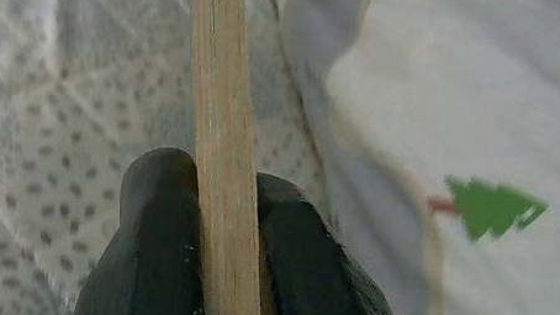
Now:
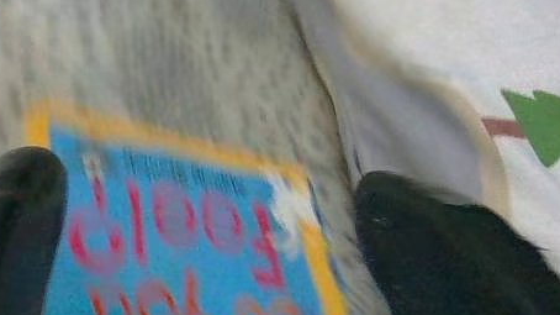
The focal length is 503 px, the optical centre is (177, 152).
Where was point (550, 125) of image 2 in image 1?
[477, 206]
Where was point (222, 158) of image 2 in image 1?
hidden
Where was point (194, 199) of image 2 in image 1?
hidden
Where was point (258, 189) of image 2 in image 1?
hidden
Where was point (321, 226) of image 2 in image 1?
hidden
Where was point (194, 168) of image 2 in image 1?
hidden
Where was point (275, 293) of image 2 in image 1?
out of view
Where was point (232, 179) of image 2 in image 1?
hidden
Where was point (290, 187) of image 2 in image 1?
hidden
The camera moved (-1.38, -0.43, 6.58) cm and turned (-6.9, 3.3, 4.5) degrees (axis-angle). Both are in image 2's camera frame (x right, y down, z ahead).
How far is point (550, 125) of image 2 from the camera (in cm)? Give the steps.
Same point in image 1: (477, 206)
Lens distortion: small
With the camera's turn undone = (477, 206) rotated by (6.9, -3.3, -4.5) degrees = (439, 123)
Shift in x = 439 − 550 = -111 px
Pixels from centre = 439 − 177 = 262 px
Depth = (focal length × move right − pixels from centre × move ahead) ÷ shift = (503 × (-1.38) − 262 × 6.58) ÷ (-111) = (-694.14 − 1723.96) ÷ (-111) = -2418.1 ÷ (-111) = 21.8 cm
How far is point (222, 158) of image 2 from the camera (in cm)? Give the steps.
Same point in image 1: hidden, so can't triangulate
Depth by eye ≈ 26.0 cm
